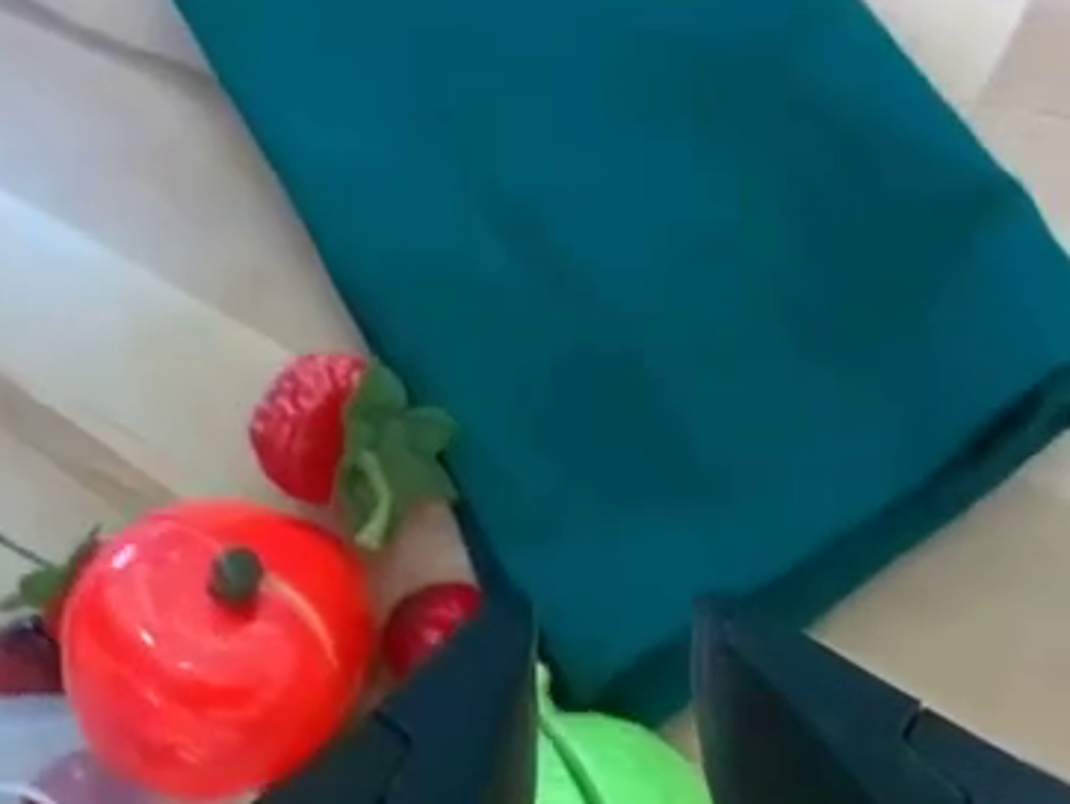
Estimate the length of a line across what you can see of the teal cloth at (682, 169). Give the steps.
True size ≈ 11.5 cm
Endpoints: (372, 344), (897, 48)
Apparent size = √((897 − 372)² + (344 − 48)²) = 603 px
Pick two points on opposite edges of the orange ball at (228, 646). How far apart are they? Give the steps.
True size ≈ 5.6 cm
Endpoints: (66, 670), (373, 626)
Apparent size = √((373 − 66)² + (670 − 626)²) = 310 px
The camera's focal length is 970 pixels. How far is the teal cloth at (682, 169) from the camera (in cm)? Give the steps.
Distance from the camera = focal length × true size / apparent size = 970 × 11.5 / 603 = 18.5 cm
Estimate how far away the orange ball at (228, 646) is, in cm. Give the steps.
Distance from the camera = focal length × true size / apparent size = 970 × 5.6 / 310 = 17.5 cm
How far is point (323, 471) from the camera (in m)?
0.191
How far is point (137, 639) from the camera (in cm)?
17.0
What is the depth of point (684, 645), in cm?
17.2
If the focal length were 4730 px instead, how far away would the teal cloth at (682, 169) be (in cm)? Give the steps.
Distance from the camera = focal length × true size / apparent size = 4730 × 11.5 / 603 = 90.2 cm
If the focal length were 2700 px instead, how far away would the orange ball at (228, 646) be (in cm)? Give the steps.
Distance from the camera = focal length × true size / apparent size = 2700 × 5.6 / 310 = 48.8 cm
